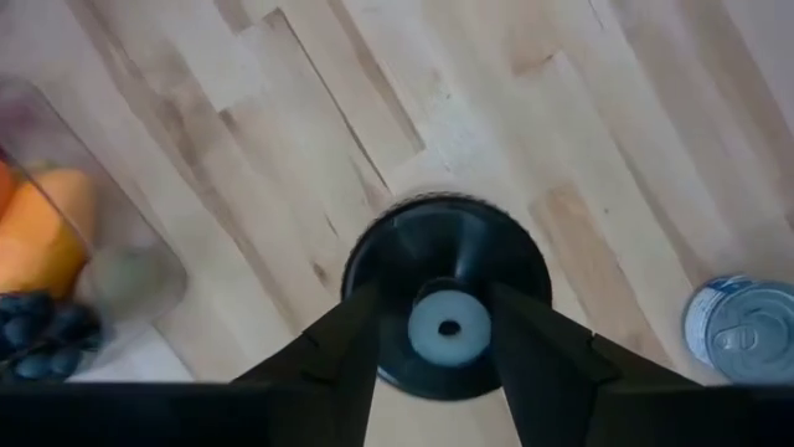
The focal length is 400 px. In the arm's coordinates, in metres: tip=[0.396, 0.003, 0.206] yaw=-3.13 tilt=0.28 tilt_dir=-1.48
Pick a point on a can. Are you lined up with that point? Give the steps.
Can: at (740, 311)
Spot straight below the gripper: (437, 297)
Error right in the image ≈ 0.240 m
Error up in the image ≈ -0.059 m
Image right, in the arm's axes = (cos(yaw), sin(yaw)) = (cos(-3.13), sin(-3.13)) = (-1.000, -0.012)
Image up, in the arm's axes = (-sin(yaw), cos(yaw)) = (0.012, -1.000)
Move = error right × image right + error up × image up = 0.240 × (-1.000, -0.012) + (-0.059) × (0.012, -1.000) = (-0.241, 0.056) m
Goal = tip + move = (0.396, 0.003) + (-0.241, 0.056) = (0.155, 0.059) m
Length of the move = √((-0.241)² + 0.056²) = 0.247 m
Lined up (within 0.02 m)? 0.247 ≥ 0.02, so no
